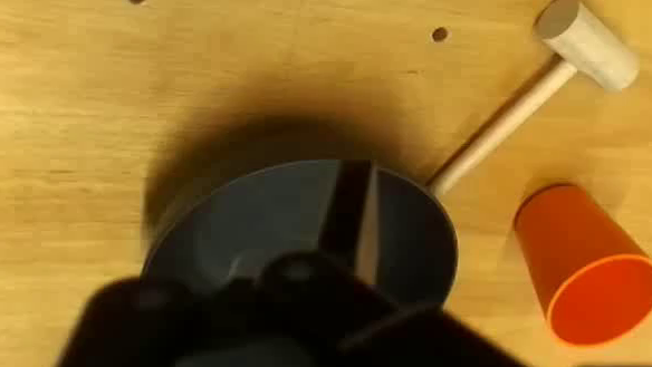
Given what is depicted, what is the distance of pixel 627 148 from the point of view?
1.725 ft

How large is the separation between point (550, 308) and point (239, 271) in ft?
0.626

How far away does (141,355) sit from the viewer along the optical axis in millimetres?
102

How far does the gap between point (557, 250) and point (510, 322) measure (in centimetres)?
13.0

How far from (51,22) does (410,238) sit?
0.750 ft

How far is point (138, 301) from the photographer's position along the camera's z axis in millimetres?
111

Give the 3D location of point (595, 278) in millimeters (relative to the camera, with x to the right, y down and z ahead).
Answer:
(179, 64, 533)

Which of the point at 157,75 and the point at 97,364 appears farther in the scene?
the point at 157,75

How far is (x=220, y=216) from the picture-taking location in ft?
1.597

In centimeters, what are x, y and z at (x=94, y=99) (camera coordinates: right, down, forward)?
(-11.8, -4.4, 44.3)

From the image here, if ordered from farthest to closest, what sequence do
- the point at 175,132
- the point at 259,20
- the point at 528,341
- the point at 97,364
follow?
the point at 528,341, the point at 175,132, the point at 259,20, the point at 97,364

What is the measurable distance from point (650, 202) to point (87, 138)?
1.218 feet

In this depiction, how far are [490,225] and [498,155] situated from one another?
59mm

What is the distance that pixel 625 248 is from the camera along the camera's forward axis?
1.593 ft

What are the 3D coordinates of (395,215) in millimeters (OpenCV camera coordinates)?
(43, 19, 499)

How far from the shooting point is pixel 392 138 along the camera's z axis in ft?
1.606

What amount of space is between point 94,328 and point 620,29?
42.7 cm

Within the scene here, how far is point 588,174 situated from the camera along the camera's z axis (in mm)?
534

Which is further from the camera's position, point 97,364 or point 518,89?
point 518,89

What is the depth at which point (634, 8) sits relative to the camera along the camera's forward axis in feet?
1.507

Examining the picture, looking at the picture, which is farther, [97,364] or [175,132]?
[175,132]

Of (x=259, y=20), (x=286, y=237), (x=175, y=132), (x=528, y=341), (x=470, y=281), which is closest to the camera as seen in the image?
(x=259, y=20)

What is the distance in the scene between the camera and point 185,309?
0.111m
